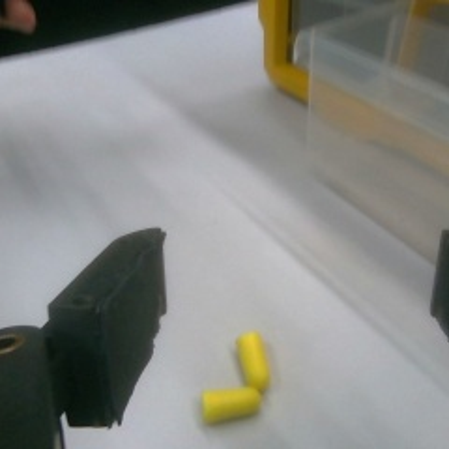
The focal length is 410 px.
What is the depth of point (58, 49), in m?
0.45
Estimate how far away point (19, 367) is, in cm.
5.7
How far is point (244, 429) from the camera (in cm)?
16.8
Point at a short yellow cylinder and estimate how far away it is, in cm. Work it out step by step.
Location: (251, 354)
Opposite edges: (247, 334), (261, 390)
Size in the image = sqrt((261 - 247)**2 + (390 - 334)**2) = 58 px
True size ~ 2.4 cm
Distance from the camera = focal length * true size / size in the image = 410 * 2.4 / 58 = 17.0 cm
